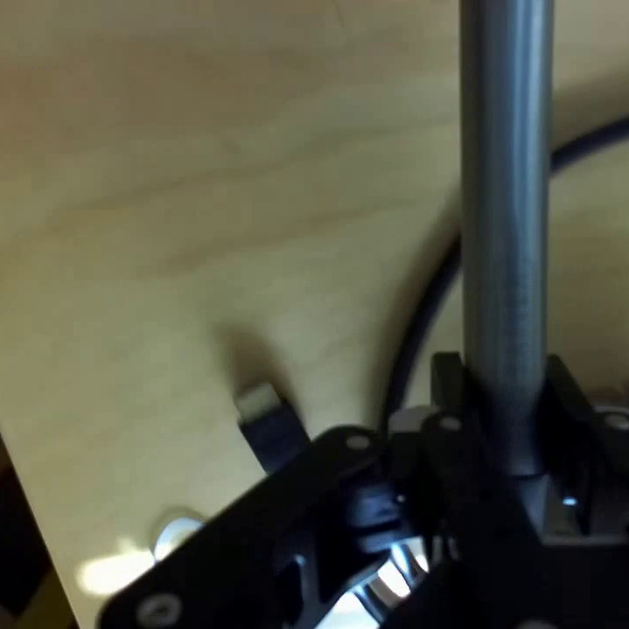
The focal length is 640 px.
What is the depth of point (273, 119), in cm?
20.3
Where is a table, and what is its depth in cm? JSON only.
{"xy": [127, 262], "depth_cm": 21.1}
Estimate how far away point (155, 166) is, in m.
0.203
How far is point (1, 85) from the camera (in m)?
0.192
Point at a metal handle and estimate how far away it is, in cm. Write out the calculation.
Position in the image: (507, 217)
Endpoints: (461, 238), (547, 238)
Size in pixels = 547 - 461 = 86 px
Real size ≈ 1.8 cm
Depth = focal length * real size / size in pixels = 640 * 1.8 / 86 = 13.4 cm
